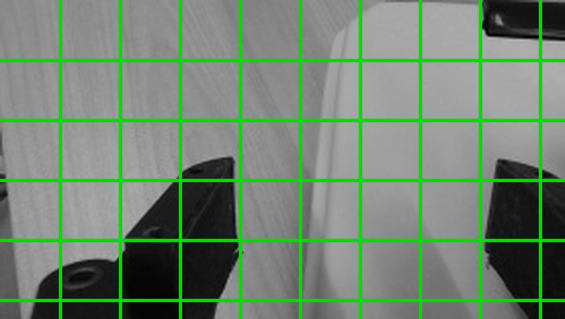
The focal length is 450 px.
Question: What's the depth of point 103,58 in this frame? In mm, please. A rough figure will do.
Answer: 202

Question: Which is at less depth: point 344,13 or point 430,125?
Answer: point 430,125

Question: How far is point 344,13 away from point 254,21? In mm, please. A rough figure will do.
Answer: 41

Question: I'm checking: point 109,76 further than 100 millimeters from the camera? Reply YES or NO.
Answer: YES.

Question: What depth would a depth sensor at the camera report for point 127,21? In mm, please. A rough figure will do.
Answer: 210

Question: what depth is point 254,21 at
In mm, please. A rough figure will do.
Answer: 204

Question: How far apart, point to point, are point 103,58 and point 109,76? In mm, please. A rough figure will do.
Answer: 11

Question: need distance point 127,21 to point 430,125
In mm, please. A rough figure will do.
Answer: 147

